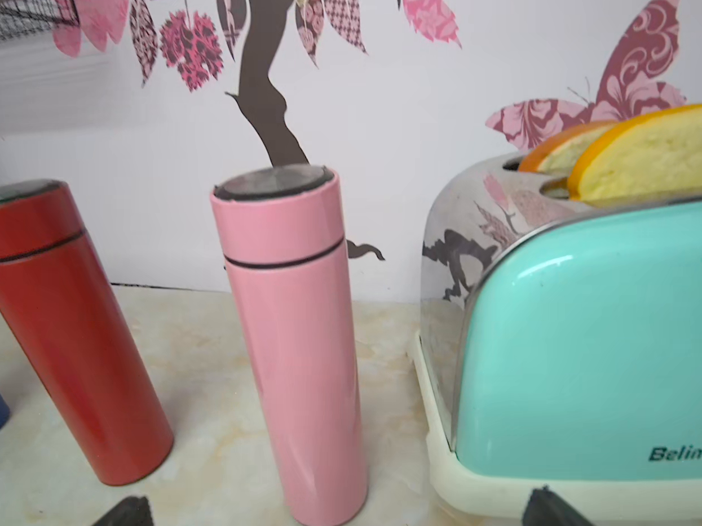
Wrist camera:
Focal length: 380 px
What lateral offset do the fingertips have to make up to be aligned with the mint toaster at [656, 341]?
Right: 162 millimeters

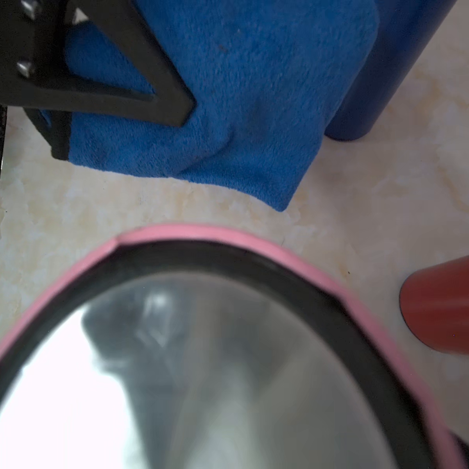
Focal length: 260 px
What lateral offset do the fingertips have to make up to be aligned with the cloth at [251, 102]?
Right: 17 millimeters

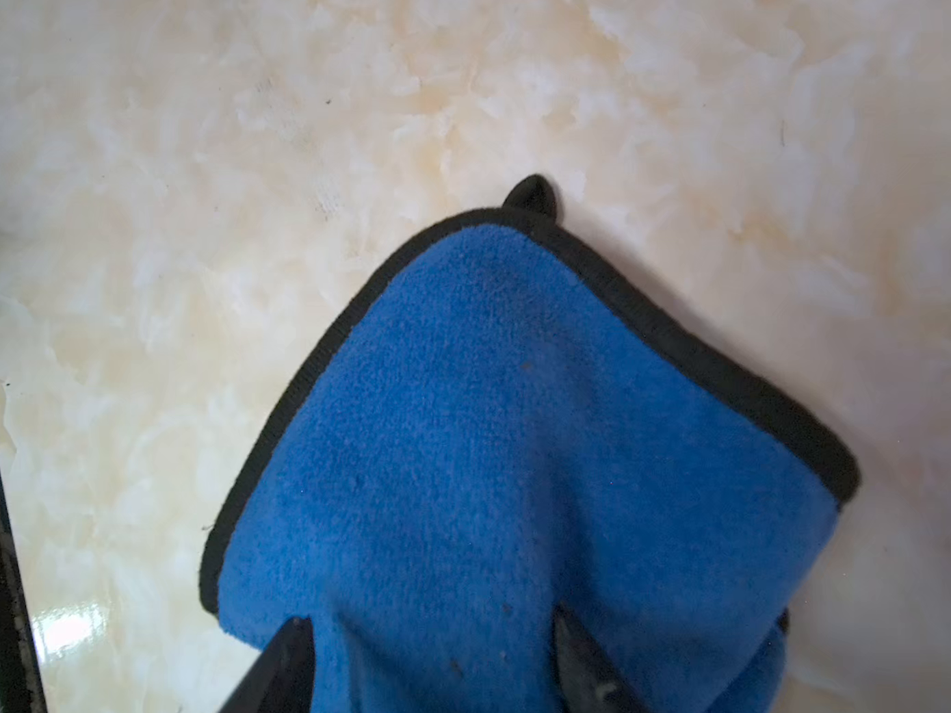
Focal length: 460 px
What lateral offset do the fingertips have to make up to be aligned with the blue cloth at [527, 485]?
Right: 22 millimeters

